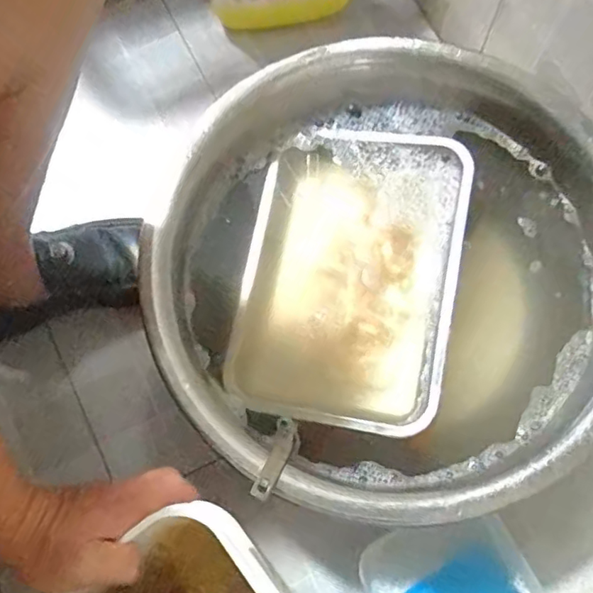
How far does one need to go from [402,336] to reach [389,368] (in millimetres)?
35

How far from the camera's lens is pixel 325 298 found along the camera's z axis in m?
0.605

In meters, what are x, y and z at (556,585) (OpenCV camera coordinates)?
(0.272, 0.302, 0.562)

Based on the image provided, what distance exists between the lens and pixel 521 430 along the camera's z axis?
0.514m

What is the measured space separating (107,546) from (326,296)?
0.326 m

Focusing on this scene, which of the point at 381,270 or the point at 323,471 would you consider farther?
the point at 381,270

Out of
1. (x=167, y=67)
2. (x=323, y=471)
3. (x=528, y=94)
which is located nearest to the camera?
(x=323, y=471)

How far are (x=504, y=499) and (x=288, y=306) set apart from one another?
28.5 cm

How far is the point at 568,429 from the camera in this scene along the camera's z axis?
0.480 m

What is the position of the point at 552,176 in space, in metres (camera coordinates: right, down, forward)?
(0.264, -0.121, 0.600)

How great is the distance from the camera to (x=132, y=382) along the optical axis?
0.644 meters

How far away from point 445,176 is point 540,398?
0.244 m

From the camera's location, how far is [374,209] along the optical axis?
2.023ft

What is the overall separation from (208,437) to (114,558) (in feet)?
0.415

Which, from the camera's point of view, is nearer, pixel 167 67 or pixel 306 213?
pixel 306 213

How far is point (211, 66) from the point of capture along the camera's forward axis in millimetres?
786

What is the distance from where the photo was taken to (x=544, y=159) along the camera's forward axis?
60.2 centimetres

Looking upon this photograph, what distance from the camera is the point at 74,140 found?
86.6 centimetres

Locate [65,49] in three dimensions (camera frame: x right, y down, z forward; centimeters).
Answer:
(-12.9, -13.6, 33.5)

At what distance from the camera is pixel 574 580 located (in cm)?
56.3

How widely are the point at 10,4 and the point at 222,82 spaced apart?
0.471 meters

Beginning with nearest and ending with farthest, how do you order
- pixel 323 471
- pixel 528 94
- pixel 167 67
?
pixel 323 471
pixel 528 94
pixel 167 67

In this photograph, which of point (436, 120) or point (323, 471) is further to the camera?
point (436, 120)
